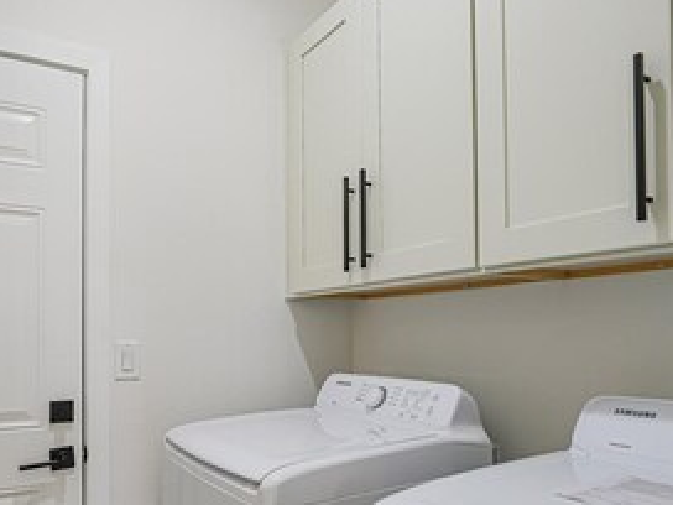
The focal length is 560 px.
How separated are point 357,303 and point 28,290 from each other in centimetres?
118

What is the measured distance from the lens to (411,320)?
1970 millimetres

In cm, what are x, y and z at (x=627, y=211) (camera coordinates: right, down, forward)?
(52, -6, 108)

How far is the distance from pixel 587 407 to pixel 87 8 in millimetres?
1821

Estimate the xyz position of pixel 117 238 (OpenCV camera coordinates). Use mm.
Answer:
(-698, -26, 1762)

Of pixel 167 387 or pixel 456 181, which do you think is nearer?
pixel 456 181

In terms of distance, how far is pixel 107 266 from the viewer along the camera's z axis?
67.6 inches

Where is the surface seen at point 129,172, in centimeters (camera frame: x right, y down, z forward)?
(-67, -24, 182)

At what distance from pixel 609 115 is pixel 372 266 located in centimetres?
72

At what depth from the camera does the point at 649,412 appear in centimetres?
115

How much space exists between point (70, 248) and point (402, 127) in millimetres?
1029

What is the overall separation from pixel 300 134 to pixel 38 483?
4.62 ft

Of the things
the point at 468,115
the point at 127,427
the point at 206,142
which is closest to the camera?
the point at 468,115

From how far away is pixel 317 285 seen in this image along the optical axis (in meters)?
1.89

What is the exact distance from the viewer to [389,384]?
5.48ft

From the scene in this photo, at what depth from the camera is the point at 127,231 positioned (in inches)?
70.2

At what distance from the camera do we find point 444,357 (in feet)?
5.99

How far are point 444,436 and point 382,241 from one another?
0.57 metres

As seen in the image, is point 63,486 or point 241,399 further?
point 241,399

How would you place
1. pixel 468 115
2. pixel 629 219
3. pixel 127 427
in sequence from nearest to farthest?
pixel 629 219 → pixel 468 115 → pixel 127 427

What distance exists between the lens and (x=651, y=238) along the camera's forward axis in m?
1.04

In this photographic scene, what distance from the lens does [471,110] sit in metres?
1.40

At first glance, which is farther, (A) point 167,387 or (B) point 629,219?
(A) point 167,387
